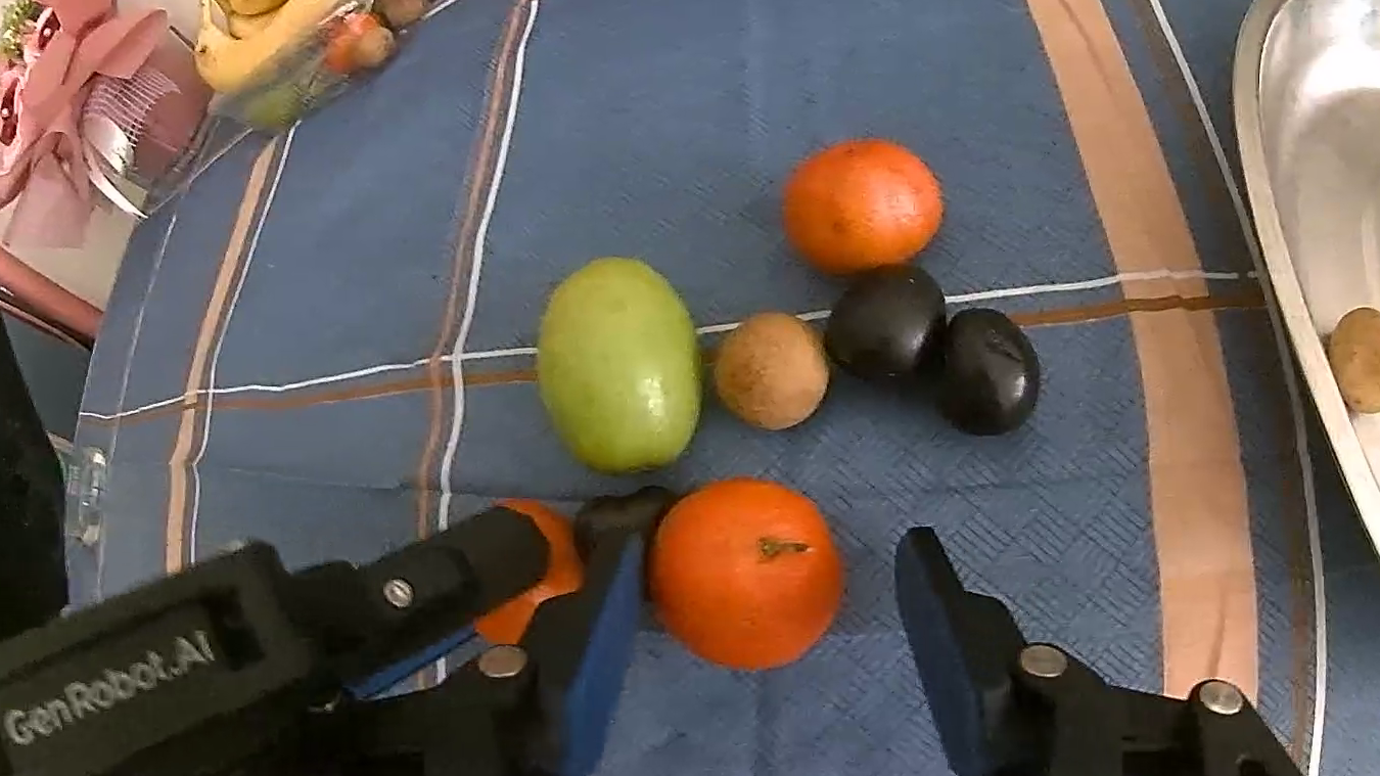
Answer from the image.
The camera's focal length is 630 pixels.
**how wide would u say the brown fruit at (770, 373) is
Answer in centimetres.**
roughly 2.5 centimetres

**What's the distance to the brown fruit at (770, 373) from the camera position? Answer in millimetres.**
roughly 134 millimetres

